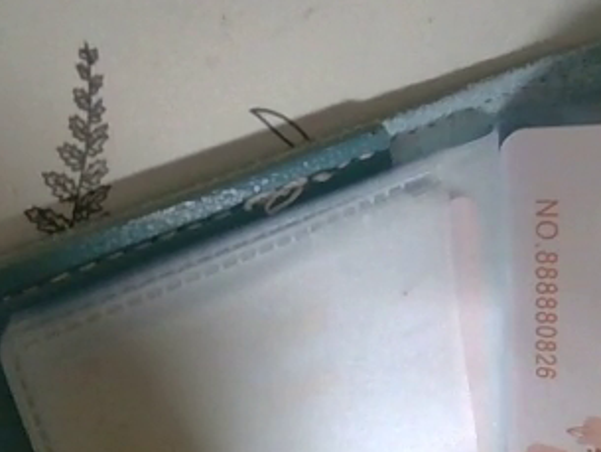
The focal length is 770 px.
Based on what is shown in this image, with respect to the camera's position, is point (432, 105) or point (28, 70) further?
point (432, 105)

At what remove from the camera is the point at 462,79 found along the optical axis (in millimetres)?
97

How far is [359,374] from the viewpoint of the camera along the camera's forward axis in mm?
92

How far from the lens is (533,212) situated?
9.8cm

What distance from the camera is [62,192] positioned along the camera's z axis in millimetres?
74

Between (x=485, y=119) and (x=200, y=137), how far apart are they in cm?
3.7

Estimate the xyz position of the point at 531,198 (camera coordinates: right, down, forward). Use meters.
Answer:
(0.028, -0.003, 0.098)

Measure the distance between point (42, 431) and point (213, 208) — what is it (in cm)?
2.9

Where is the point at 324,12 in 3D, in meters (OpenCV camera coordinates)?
(0.002, -0.022, 0.084)

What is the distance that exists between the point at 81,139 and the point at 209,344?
2.5 centimetres

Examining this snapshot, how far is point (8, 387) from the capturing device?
73 mm

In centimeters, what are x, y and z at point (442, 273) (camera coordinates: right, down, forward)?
(1.7, 0.6, 9.6)

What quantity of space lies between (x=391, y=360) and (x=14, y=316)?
4.5 centimetres

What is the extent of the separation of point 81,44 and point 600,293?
0.216 feet

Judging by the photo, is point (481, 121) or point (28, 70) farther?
point (481, 121)

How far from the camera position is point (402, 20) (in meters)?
0.090

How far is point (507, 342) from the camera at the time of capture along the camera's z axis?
104 mm

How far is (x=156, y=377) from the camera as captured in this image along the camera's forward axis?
3.11 inches

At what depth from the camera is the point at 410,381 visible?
0.317ft

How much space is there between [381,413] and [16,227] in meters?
0.049
